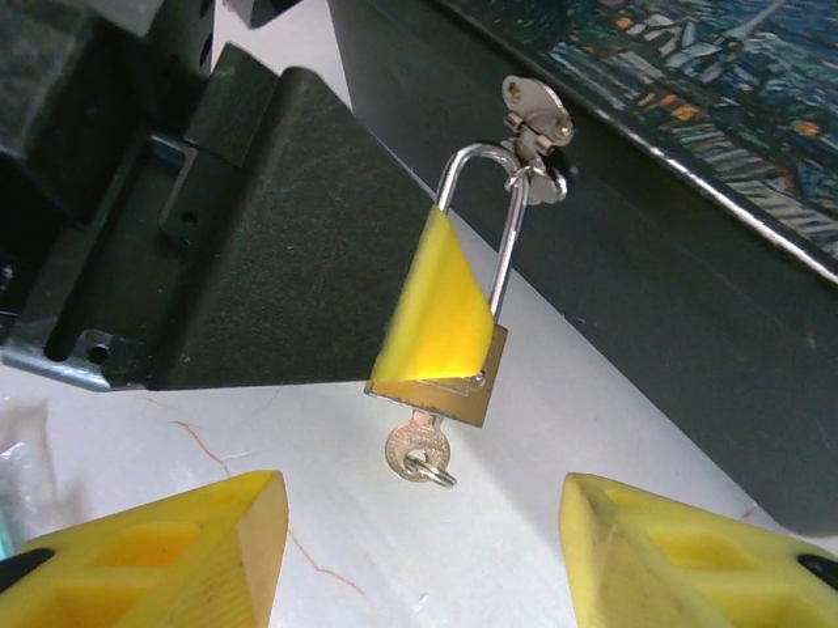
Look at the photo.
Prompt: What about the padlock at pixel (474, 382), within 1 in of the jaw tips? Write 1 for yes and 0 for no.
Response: 0

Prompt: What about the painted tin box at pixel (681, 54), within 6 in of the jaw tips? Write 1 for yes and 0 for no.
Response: 1

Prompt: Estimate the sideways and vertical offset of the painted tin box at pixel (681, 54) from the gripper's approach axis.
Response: right by 2.0 in; up by 2.9 in

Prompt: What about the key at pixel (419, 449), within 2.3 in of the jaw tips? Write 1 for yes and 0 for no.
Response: 1

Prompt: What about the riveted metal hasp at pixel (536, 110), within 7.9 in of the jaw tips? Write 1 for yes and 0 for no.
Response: 1

